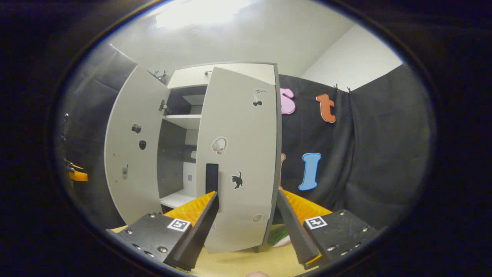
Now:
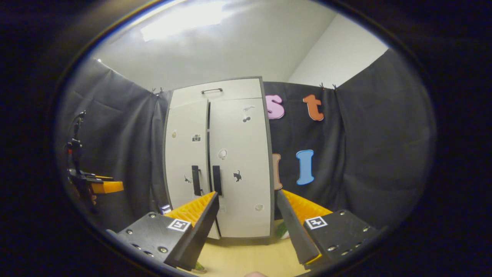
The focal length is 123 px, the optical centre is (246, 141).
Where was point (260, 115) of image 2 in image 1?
[271, 103]
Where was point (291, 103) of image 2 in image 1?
[303, 100]
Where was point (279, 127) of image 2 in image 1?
[287, 124]
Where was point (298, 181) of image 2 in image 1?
[300, 186]
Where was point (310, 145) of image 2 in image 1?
[318, 148]
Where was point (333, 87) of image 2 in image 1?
[348, 90]
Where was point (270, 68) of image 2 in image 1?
[282, 65]
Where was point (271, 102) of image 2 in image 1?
[282, 96]
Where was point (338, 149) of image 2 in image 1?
[345, 155]
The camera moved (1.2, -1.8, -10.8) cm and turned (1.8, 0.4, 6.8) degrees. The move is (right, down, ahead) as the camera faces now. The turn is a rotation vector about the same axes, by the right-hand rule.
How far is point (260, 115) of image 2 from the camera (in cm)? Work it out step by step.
Same point in image 1: (271, 103)
Lens distortion: too large to triangulate
Estimated depth ≈ 56.0 cm
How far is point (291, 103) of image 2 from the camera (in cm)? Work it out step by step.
Same point in image 1: (303, 100)
Lens distortion: too large to triangulate
Estimated depth ≈ 96.4 cm
